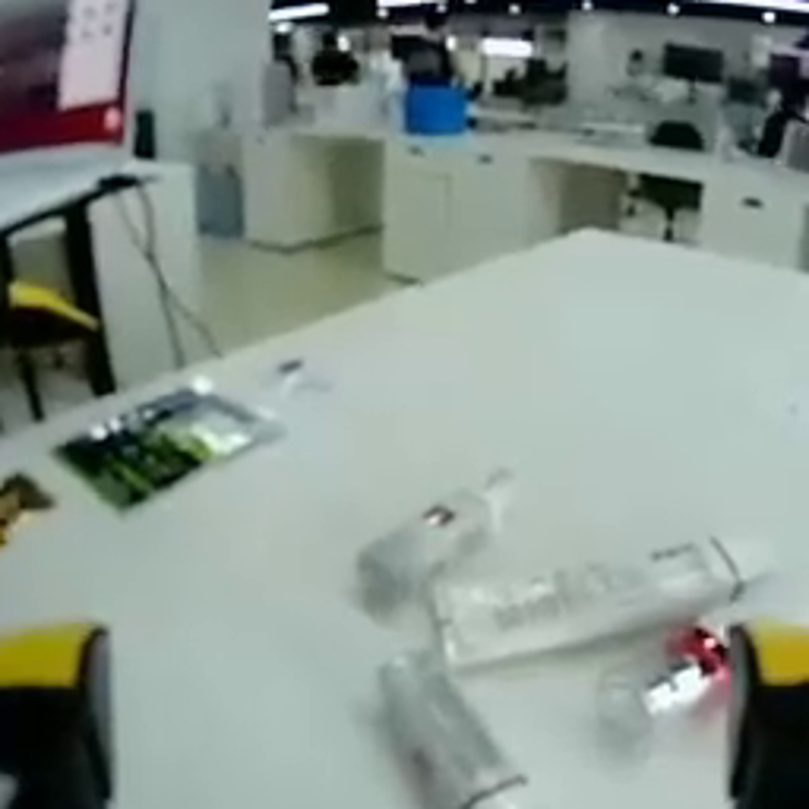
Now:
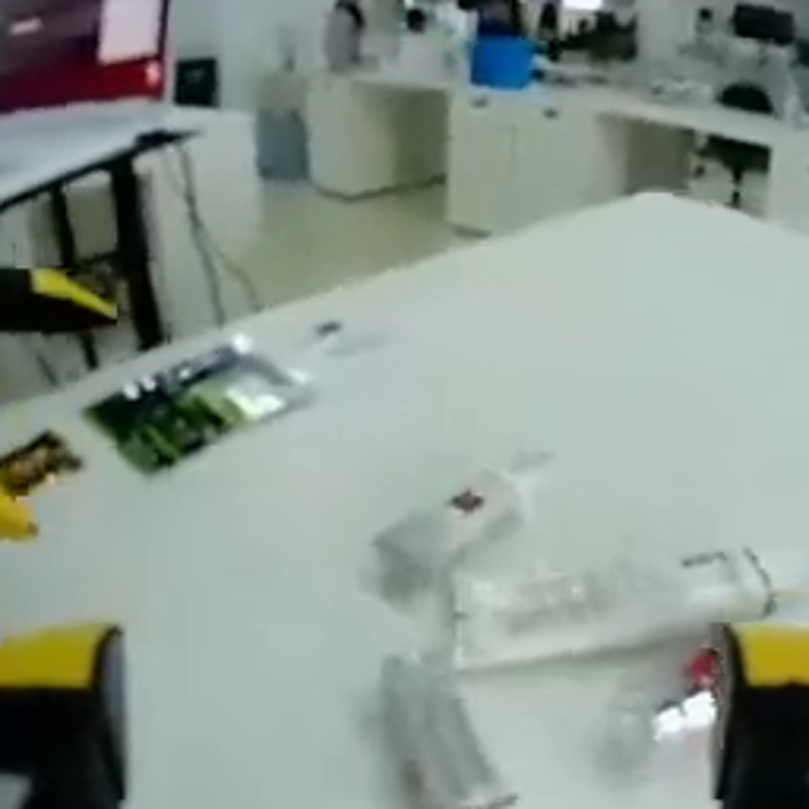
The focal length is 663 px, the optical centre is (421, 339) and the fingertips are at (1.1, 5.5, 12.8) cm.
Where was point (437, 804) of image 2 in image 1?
[452, 789]
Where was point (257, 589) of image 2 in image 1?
[242, 609]
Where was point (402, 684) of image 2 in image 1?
[399, 684]
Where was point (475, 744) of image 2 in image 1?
[480, 730]
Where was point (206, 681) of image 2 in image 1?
[200, 695]
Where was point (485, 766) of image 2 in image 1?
[491, 750]
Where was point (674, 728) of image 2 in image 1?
[667, 703]
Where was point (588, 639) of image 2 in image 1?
[574, 631]
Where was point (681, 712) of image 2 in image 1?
[672, 688]
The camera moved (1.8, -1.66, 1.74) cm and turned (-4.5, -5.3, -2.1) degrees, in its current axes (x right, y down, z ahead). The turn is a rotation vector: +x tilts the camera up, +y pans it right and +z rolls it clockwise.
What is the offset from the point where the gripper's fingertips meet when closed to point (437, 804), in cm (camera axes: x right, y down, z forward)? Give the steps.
Match in image 1: (452, 789)
Lens distortion: too large to triangulate
Depth by eye ≈ 19.5 cm
Right of the camera ≈ 0.6 cm
Down from the camera ≈ 16.7 cm
From the fingertips = (right, down, depth) - fingertips = (0.6, 16.7, 19.5) - (1.1, 5.5, 12.8) = (-0.5, 11.2, 6.7) cm
Between the fingers? no
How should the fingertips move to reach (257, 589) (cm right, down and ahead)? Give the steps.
Match in image 1: (242, 609)
Lens distortion: too large to triangulate
Depth by eye ≈ 31.7 cm
Right of the camera ≈ -8.4 cm
Down from the camera ≈ 12.9 cm
From the fingertips = (right, down, depth) - fingertips = (-8.4, 12.9, 31.7) - (1.1, 5.5, 12.8) = (-9.5, 7.4, 18.9) cm
Between the fingers? no
